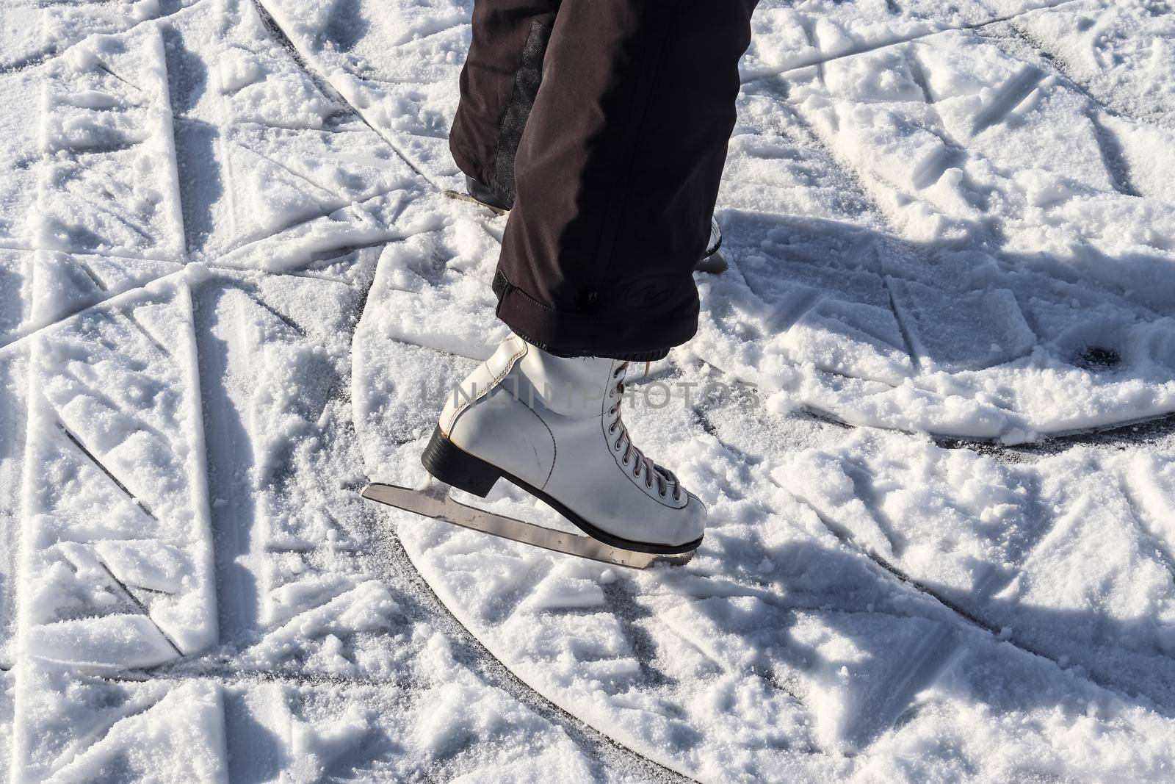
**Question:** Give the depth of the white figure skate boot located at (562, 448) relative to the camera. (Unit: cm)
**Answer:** The depth of the white figure skate boot located at (562, 448) is 118.9 cm.

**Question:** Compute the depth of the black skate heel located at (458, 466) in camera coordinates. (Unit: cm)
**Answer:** The black skate heel located at (458, 466) lies at roughly 120.3 cm from the camera.

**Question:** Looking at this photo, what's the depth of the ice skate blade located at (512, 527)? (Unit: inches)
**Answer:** Relative to the camera, the ice skate blade located at (512, 527) sits at a depth of 49.5 in.

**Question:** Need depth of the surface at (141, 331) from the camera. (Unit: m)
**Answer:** The surface at (141, 331) has a depth from the camera of 1.402 m.

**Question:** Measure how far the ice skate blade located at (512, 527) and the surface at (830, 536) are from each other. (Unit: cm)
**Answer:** The estimated distance from the surface at (830, 536) to the ice skate blade located at (512, 527) is 27.8 cm.

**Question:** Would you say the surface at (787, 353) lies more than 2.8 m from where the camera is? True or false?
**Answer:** False.

